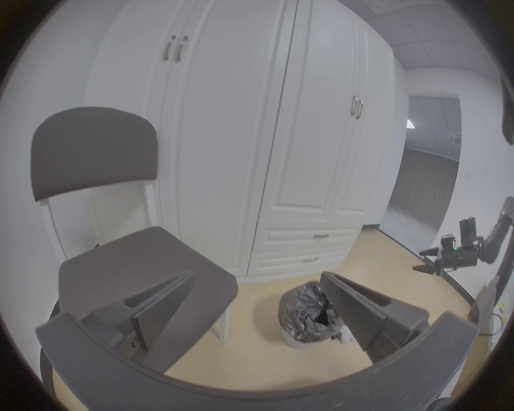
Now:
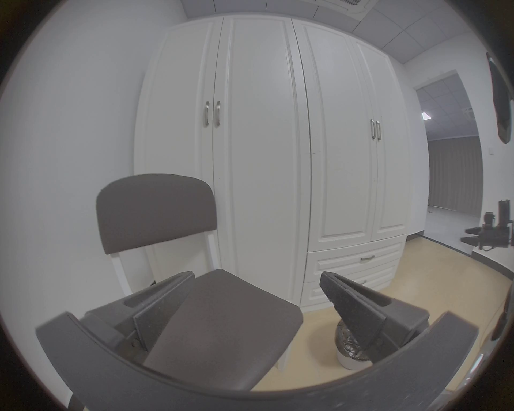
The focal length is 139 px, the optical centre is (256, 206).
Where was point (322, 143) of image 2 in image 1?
[294, 102]
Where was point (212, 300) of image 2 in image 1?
[138, 260]
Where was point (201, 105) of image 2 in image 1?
[167, 37]
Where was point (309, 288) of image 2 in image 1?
[257, 258]
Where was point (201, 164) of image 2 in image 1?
[150, 102]
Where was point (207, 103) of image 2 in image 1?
[173, 36]
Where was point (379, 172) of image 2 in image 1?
[349, 151]
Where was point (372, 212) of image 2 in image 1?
[334, 190]
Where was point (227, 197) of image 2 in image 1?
[173, 143]
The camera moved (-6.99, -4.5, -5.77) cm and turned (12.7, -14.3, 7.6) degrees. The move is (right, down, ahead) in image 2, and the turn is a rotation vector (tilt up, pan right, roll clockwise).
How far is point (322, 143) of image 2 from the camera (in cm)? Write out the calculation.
Match in image 1: (294, 102)
Lens distortion: too large to triangulate
Depth by eye ≈ 52.9 cm
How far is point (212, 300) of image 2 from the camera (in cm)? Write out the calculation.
Match in image 1: (138, 260)
Lens distortion: too large to triangulate
Depth by eye ≈ 34.6 cm
